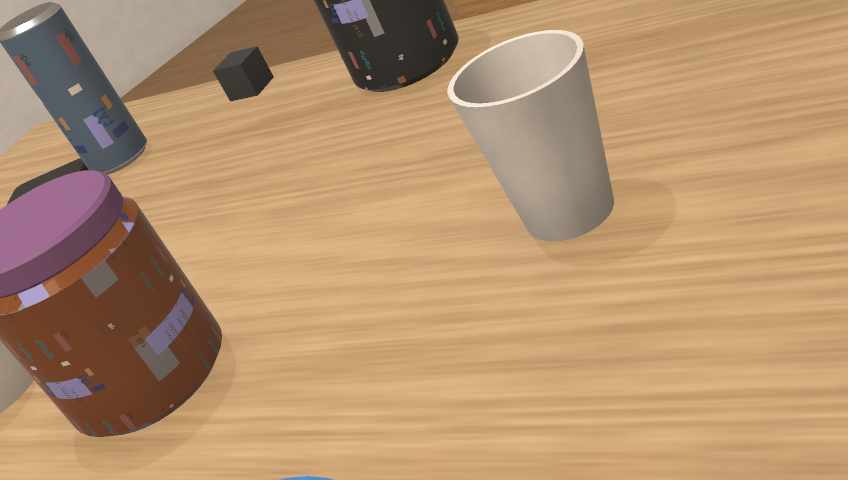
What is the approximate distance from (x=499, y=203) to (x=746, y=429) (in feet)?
0.689

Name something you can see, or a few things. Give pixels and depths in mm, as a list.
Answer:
- can [73, 87]: 730 mm
- cube [243, 74]: 775 mm

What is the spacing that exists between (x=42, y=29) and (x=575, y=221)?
1.525ft

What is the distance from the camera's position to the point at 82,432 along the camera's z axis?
1.557 feet

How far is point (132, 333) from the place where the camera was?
1.450 ft

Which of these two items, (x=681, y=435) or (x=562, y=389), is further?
(x=562, y=389)

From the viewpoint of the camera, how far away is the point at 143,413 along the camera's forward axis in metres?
0.458

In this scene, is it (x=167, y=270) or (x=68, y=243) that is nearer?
(x=68, y=243)

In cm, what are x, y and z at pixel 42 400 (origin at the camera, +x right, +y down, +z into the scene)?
(-21.4, 9.0, 53.0)

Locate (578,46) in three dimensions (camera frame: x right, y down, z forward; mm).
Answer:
(69, -86, 421)

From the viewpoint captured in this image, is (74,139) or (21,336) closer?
(21,336)

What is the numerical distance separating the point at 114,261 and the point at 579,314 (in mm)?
211

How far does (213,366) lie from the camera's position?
0.489 metres

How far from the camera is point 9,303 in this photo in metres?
0.422

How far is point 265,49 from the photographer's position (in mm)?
3801

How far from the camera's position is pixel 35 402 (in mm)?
531

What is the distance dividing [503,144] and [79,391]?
0.230m

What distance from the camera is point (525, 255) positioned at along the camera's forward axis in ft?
1.507
